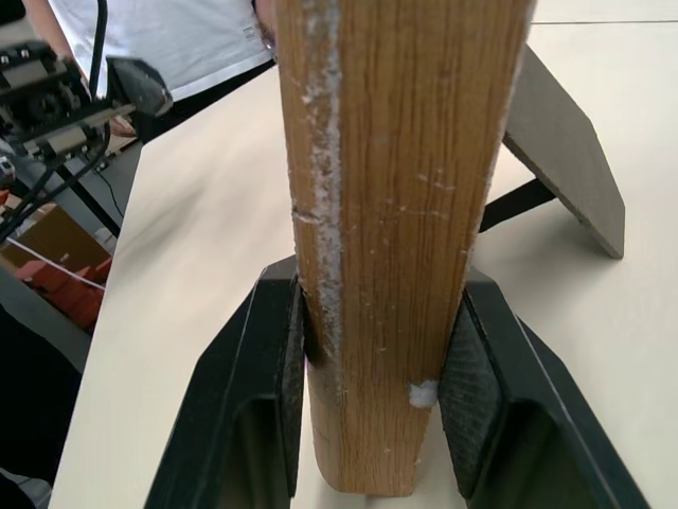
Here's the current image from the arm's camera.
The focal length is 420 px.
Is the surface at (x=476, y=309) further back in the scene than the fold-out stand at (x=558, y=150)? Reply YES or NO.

NO

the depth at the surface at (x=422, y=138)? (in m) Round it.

roughly 0.06 meters

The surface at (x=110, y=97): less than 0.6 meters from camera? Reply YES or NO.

YES

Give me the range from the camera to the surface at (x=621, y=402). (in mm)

roughly 113 millimeters

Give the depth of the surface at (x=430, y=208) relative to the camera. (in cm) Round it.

roughly 6 centimeters

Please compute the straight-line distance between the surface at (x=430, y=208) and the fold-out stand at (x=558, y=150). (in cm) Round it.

roughly 8 centimeters

